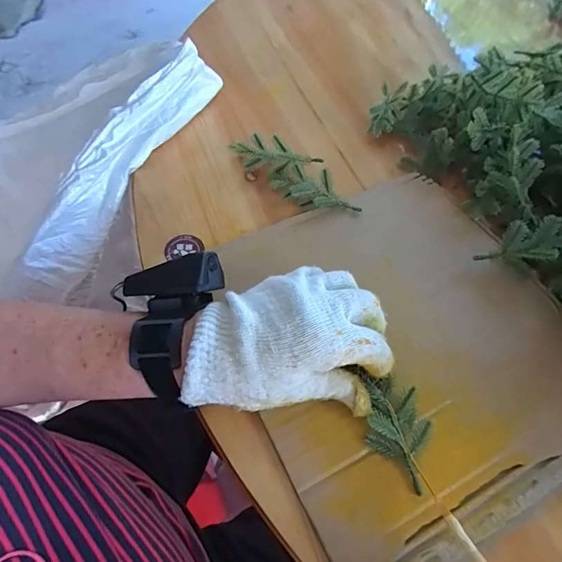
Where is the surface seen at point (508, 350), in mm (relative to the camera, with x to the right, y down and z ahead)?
(172, 53, 305)

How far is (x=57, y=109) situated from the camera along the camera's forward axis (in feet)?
1.681

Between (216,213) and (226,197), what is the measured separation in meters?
0.023

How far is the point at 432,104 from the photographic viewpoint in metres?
0.441

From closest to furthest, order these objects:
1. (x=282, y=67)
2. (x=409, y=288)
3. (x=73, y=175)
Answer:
1. (x=409, y=288)
2. (x=73, y=175)
3. (x=282, y=67)

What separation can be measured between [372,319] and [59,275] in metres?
0.305

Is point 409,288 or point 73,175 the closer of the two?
point 409,288

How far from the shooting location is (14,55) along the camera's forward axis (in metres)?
1.767

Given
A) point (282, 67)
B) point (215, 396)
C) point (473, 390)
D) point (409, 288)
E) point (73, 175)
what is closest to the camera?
point (215, 396)

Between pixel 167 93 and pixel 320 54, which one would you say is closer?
pixel 167 93

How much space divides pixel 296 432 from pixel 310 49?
0.467 meters

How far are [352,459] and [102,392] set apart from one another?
172 mm

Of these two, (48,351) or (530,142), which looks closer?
(48,351)

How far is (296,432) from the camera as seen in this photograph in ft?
0.908

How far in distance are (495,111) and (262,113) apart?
0.800 ft

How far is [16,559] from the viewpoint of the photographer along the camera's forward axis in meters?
0.197

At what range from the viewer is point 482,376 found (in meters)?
0.297

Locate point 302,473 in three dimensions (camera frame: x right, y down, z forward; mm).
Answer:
(14, 127, 266)

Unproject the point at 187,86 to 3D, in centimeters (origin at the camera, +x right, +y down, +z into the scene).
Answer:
(-9.7, -20.3, 42.2)

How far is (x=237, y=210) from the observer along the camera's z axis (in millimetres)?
393

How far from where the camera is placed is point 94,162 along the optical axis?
14.65 inches

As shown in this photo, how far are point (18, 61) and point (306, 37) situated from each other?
170.5 centimetres

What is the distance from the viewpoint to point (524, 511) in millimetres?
257
